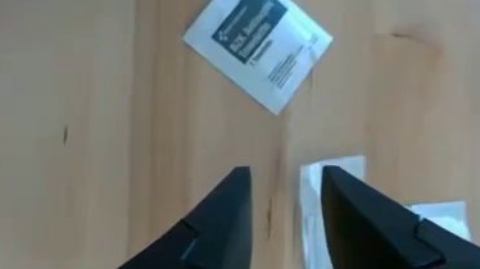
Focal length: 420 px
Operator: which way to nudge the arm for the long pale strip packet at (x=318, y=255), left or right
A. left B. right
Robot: B
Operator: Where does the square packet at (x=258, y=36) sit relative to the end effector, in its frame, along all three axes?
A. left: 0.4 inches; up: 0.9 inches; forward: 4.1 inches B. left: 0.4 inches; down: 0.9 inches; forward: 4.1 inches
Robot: A
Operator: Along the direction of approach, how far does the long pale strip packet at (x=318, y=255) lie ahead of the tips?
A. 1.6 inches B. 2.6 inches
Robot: B
